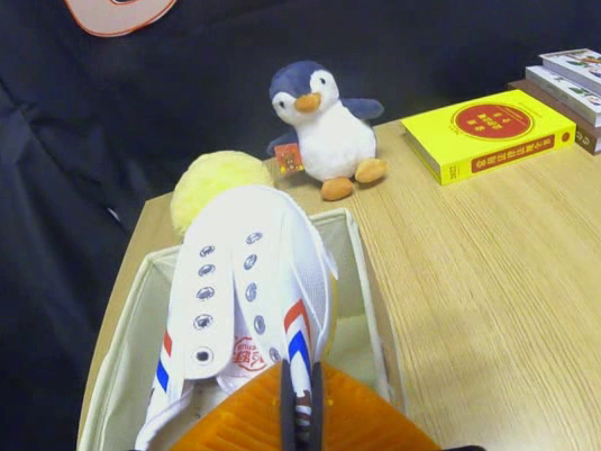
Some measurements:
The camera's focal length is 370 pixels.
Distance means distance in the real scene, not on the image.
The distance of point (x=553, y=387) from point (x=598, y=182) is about 35 cm.
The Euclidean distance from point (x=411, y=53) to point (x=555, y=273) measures 58 cm.
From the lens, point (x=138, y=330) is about 29 cm away.
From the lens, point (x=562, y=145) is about 48 cm away.
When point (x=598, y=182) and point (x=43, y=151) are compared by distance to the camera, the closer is point (x=598, y=182).
